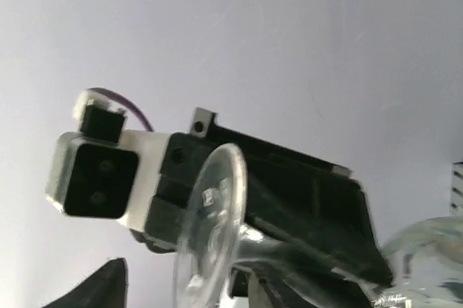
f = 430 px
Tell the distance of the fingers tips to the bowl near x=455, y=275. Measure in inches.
4.1
